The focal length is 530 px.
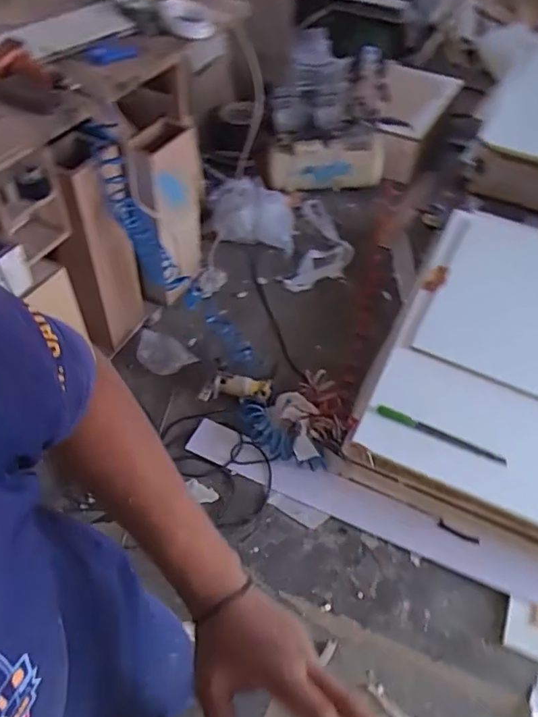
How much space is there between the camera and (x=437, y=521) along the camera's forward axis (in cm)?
147.9

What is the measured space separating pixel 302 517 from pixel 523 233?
58.36 inches

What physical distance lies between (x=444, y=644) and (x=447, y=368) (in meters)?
0.824

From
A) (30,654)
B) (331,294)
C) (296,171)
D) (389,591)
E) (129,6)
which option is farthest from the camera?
(296,171)

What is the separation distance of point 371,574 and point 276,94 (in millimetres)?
1936

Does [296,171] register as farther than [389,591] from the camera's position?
Yes

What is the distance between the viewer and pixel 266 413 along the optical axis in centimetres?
168.0

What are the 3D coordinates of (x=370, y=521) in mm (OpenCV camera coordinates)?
(285, 460, 1498)

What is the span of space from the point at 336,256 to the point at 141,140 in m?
0.922

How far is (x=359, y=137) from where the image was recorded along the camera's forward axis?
2.357 meters

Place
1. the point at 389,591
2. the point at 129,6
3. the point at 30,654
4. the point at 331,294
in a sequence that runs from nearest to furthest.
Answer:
the point at 30,654 → the point at 389,591 → the point at 129,6 → the point at 331,294

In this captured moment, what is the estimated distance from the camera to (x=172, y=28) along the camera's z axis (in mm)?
1643

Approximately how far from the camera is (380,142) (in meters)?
2.352

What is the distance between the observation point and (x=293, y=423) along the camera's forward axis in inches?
65.06

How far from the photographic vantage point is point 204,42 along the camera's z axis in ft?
5.297

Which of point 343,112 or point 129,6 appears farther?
point 343,112

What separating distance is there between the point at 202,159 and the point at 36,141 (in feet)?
5.043

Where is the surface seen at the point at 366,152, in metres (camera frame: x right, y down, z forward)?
(0.424, -0.891, 2.351)

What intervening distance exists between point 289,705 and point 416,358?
1.508 meters

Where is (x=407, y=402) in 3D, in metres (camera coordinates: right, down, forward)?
(0.475, 0.153, 1.840)

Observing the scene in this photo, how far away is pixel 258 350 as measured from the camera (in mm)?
1949

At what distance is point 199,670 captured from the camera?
0.373 metres
